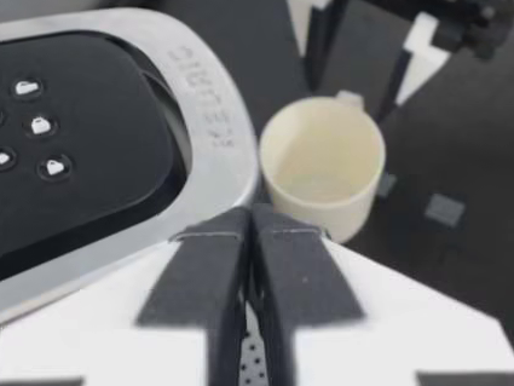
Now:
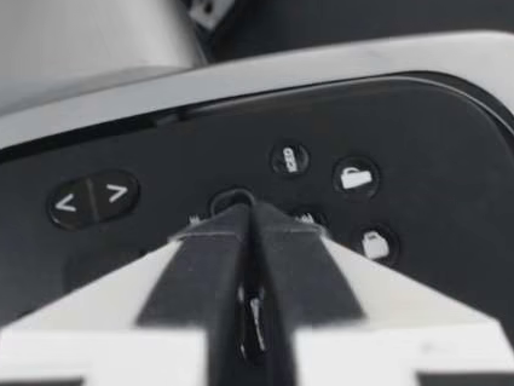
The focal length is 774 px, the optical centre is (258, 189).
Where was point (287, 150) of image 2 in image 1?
out of view
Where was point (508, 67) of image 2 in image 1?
[138, 24]
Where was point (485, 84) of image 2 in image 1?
[122, 34]
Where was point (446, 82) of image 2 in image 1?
[94, 35]
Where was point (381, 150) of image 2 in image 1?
[46, 71]
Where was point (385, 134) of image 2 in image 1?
[48, 63]
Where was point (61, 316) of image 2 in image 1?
on the gripper
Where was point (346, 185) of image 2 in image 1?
[19, 92]
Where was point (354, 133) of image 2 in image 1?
[26, 63]
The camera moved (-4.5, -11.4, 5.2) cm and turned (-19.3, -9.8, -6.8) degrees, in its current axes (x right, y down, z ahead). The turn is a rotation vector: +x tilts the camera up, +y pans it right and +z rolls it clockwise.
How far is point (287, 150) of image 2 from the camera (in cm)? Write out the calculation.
Same point in image 1: out of view, so can't triangulate
Estimated depth ≈ 17.4 cm
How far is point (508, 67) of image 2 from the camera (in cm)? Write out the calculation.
Same point in image 1: (138, 24)
Lens distortion: small
With the camera's turn undone = (138, 24) rotated by (19.3, 9.8, 6.8) degrees = (305, -286)
Shift in y = -286 - 67 = -353 px
Pixels from centre = -286 - 189 = -475 px
Depth = (focal length · move down - pixels from centre · move ahead) / shift = (774 · (-11.4) - (-475) · 5.2) / (-353) = (-8823.6 - (-2470)) / (-353) = -6353.6 / (-353) = 18.0 cm
